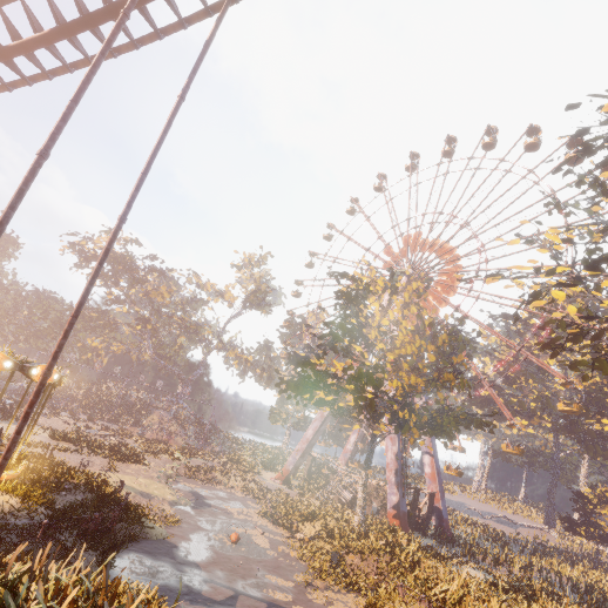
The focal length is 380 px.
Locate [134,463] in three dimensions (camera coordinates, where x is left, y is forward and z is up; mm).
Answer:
(12575, 26987, -11885)

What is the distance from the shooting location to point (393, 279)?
2743 cm

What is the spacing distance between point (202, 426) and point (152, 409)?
815 cm

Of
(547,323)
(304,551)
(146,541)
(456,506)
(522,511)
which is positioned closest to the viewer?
(146,541)

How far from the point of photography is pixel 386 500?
34.4 meters

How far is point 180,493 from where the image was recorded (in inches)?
961

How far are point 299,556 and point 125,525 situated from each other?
29.5ft

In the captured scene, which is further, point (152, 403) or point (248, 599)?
point (152, 403)

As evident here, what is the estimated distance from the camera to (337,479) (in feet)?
125

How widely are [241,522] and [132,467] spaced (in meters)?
9.07

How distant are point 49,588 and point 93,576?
1.29m

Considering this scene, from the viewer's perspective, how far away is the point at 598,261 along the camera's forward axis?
673 inches

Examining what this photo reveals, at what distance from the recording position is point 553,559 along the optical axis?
35909mm

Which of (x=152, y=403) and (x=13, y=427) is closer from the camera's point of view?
(x=13, y=427)

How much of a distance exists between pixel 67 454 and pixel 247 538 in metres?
13.3

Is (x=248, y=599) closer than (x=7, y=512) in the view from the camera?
No

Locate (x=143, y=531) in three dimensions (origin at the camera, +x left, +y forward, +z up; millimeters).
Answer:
(6853, 15378, -9759)

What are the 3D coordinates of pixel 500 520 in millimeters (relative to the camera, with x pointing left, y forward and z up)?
(-28563, 52809, -31701)

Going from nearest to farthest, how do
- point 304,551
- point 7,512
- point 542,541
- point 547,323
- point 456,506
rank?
1. point 7,512
2. point 304,551
3. point 547,323
4. point 542,541
5. point 456,506

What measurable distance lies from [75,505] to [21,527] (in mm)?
3439

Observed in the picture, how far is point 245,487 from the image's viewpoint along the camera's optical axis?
1280 inches

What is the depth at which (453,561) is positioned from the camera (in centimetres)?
2348

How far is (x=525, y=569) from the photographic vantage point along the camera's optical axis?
28.3 m
